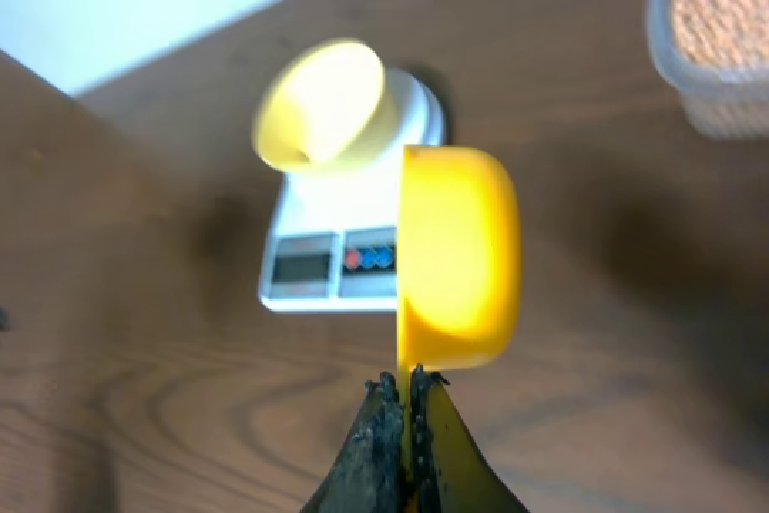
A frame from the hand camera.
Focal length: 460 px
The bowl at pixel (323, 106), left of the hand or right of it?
Hmm, left.
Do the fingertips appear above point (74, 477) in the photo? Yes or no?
Yes.
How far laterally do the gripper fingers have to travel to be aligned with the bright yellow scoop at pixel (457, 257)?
It comes to 1.4 centimeters right.
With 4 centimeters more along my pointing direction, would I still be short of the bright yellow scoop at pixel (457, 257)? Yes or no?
no
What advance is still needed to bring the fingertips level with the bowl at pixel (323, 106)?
34.9 centimeters.
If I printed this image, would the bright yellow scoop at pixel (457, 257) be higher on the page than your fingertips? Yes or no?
Yes.
